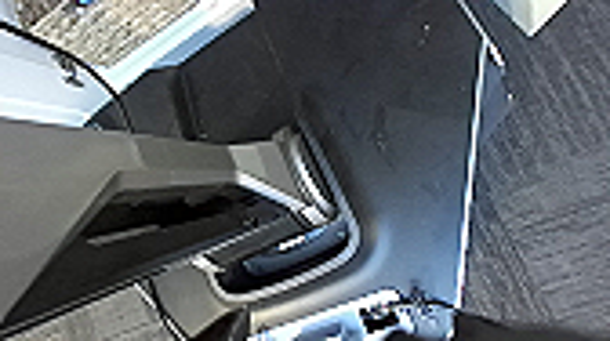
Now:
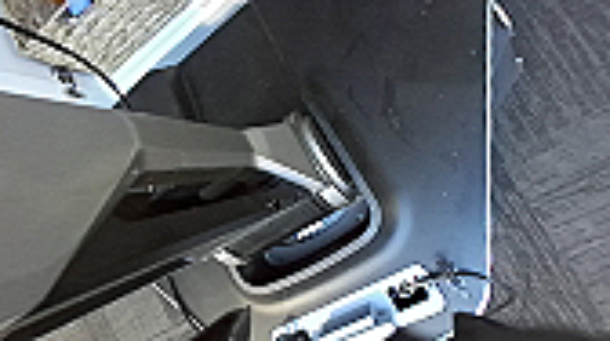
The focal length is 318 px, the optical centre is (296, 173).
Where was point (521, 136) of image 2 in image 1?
[508, 168]
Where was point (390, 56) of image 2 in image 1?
[384, 81]
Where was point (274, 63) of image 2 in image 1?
[272, 75]
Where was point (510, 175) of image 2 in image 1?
[494, 205]
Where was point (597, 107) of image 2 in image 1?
[585, 147]
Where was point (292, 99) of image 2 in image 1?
[285, 113]
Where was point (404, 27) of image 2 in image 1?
[401, 55]
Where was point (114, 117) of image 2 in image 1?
[94, 137]
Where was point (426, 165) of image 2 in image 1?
[409, 192]
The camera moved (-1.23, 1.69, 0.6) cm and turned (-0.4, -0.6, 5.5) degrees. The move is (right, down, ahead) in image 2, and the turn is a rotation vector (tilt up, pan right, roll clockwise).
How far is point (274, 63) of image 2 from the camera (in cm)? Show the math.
Match in image 1: (272, 75)
Lens distortion: small
With the camera's turn undone = (272, 75) rotated by (0.4, 0.6, -5.5) degrees = (266, 75)
Parallax in y = 75 - 63 = 12 px
Pixels from centre = 75 - 173 = -98 px
Depth = (focal length * move down - pixels from centre * move ahead) / parallax = (318 * 1.69 - (-98) * 0.6) / 12 = (537.42 - (-58.8)) / 12 = 596.22 / 12 = 49.7 cm
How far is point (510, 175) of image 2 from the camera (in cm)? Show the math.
Match in image 1: (494, 205)
Lens distortion: small
With the camera's turn undone = (494, 205) rotated by (0.4, 0.6, -5.5) degrees = (501, 184)
Parallax in x = 501 - 510 = -9 px, too small to triangulate
Depth: about 61.5 cm
